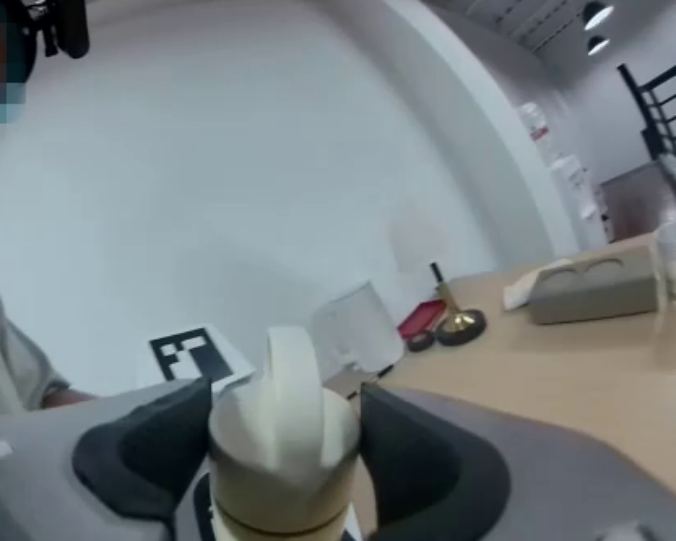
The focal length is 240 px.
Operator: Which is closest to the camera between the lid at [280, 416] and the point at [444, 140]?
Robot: the lid at [280, 416]
